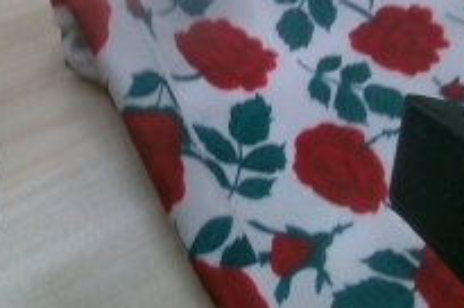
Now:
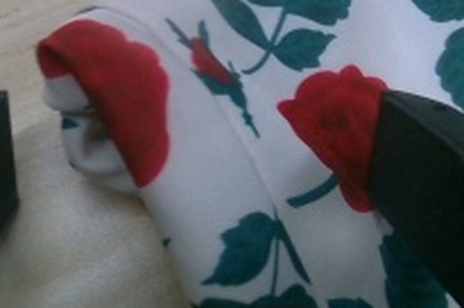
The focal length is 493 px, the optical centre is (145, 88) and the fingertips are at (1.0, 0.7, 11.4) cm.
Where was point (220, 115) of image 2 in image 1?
[139, 27]
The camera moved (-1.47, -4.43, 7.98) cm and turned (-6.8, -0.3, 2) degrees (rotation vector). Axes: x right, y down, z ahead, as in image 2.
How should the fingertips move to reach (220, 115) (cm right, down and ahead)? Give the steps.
Match in image 1: (139, 27)
Lens distortion: small
Without the rotation = (139, 27) rotated by (6.8, 0.3, -2) degrees = (138, -33)
Shift in y = -33 - 115 = -148 px
Pixels from centre = -33 - 88 = -121 px
Depth = (focal length * move down - pixels from centre * move ahead) / shift = (493 * (-4.43) - (-121) * 7.98) / (-148) = (-2183.99 - (-965.58)) / (-148) = -1218.41 / (-148) = 8.2 cm
Right of the camera = (x - centre x) * depth / focal length = (220 - 145) * 8.2 / 493 = 1.2 cm
Down from the camera = (y - centre y) * depth / focal length = (115 - 88) * 8.2 / 493 = 0.4 cm
From the fingertips = (right, down, depth) - fingertips = (1.2, 0.4, 8.2) - (1.0, 0.7, 11.4) = (0.2, -0.3, -3.2) cm
Between the fingers? maybe
